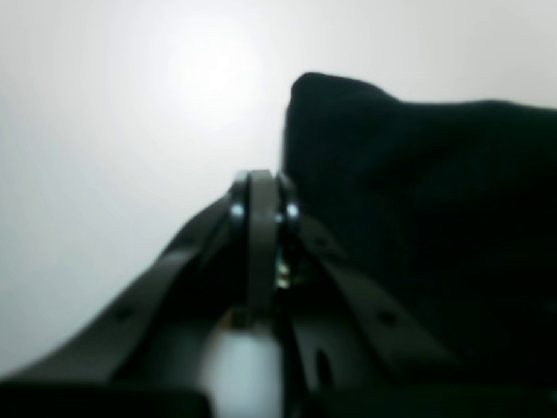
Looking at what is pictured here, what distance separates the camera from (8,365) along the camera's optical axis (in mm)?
104

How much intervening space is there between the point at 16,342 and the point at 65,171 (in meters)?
0.061

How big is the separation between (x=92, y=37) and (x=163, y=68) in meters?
0.029

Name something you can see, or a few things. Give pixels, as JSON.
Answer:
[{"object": "t-shirt", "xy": [436, 202]}]

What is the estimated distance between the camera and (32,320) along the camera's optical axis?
10.6 centimetres

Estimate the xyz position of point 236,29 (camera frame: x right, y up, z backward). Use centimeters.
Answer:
(-1.6, 6.8, -12.5)

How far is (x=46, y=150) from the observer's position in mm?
111

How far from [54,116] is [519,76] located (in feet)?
0.601

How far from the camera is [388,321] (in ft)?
0.214

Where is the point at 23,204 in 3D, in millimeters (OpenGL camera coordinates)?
(-90, 2, -108)

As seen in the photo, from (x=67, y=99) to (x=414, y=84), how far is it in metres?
0.131

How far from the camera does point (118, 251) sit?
112mm

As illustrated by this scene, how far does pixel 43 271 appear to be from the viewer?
10.8 cm

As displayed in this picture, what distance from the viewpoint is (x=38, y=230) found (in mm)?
109

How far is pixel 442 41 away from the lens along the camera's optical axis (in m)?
0.137
